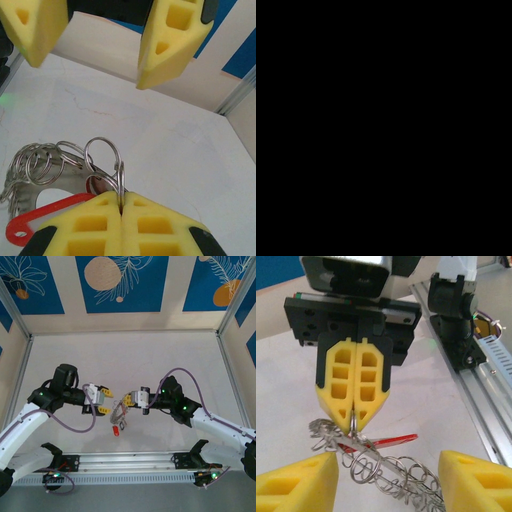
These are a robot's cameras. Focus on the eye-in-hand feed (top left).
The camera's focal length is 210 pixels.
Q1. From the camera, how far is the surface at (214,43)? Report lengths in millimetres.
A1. Around 678 mm.

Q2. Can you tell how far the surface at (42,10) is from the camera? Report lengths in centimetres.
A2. About 8.4 cm.

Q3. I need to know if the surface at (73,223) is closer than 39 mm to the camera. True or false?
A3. false

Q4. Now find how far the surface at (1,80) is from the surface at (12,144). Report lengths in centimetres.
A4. The distance is about 16.2 cm.

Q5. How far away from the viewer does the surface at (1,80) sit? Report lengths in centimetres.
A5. The depth is 41.4 cm.

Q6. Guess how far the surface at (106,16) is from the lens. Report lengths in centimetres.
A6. Its depth is about 14.9 cm.

